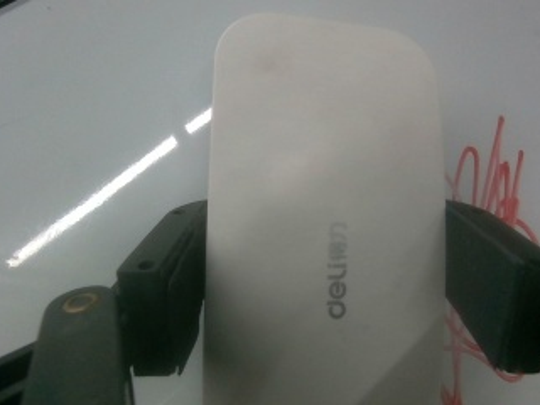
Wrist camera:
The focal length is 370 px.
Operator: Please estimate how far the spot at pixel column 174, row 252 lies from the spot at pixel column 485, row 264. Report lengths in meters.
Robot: 0.067 metres
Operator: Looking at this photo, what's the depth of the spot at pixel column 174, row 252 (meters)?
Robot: 0.078 metres
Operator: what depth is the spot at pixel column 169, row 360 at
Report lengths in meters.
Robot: 0.074 metres
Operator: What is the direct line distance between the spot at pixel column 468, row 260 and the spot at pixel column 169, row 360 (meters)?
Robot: 0.070 metres
